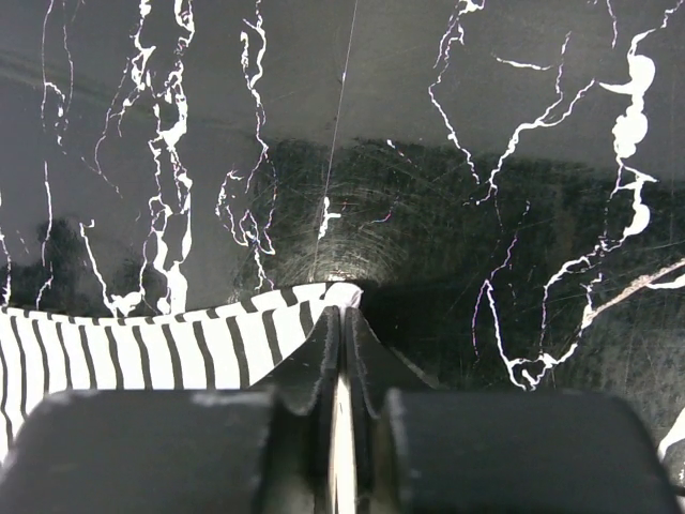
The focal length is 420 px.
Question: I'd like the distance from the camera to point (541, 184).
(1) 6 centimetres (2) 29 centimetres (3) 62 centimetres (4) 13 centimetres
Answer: 4

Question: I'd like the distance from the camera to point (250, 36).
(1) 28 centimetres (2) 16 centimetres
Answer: 2

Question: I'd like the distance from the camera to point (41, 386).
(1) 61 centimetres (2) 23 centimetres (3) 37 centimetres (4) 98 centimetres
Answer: 2

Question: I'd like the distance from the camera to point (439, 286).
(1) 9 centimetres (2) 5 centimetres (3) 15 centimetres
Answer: 3

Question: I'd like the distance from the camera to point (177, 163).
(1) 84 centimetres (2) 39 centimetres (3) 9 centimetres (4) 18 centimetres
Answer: 4

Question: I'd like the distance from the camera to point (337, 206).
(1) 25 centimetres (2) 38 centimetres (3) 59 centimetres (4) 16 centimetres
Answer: 4

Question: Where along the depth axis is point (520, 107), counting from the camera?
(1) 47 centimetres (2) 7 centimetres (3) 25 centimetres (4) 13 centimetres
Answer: 4

